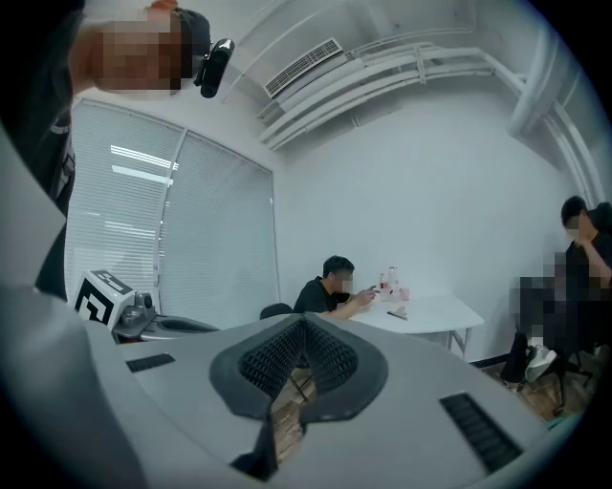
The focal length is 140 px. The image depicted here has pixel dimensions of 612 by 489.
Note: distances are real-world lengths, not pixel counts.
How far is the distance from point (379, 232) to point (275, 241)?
3.727 feet

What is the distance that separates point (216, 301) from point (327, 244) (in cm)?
122.8

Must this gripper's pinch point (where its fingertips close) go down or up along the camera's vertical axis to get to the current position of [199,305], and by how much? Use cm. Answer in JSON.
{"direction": "down", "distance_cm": 45.7}

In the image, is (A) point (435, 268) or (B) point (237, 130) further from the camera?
(B) point (237, 130)

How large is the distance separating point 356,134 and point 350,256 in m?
1.526

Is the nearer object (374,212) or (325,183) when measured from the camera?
(374,212)

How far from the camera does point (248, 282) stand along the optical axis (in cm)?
134.6

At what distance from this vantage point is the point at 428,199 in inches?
40.42

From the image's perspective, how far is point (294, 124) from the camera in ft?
5.200

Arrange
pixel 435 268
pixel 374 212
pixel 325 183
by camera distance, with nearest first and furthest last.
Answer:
pixel 435 268 → pixel 374 212 → pixel 325 183

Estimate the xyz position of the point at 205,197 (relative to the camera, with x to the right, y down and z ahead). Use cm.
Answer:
(-91.6, -42.2, 116.4)

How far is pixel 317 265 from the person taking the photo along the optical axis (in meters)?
1.612

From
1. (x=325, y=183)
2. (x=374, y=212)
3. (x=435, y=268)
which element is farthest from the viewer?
(x=325, y=183)

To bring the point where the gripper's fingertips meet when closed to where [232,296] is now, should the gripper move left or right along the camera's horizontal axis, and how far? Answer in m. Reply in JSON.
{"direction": "left", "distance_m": 0.637}

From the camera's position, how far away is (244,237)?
4.651 ft

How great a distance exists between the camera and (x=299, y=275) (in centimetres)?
173.7

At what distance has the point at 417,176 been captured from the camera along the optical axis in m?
1.093

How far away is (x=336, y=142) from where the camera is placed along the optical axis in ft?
5.479

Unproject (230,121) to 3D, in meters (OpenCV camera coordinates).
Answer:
(-0.957, -1.598, 1.457)

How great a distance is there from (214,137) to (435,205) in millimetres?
2360

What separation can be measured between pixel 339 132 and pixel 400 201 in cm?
128.7

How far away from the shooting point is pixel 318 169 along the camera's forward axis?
5.849 ft

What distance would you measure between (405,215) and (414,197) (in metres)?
0.195

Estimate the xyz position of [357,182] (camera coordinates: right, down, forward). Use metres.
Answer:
(0.586, -0.651, 1.456)

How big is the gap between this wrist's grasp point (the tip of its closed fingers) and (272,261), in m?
1.567

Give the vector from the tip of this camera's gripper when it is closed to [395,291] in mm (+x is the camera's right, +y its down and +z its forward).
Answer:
(762, 353, 929)
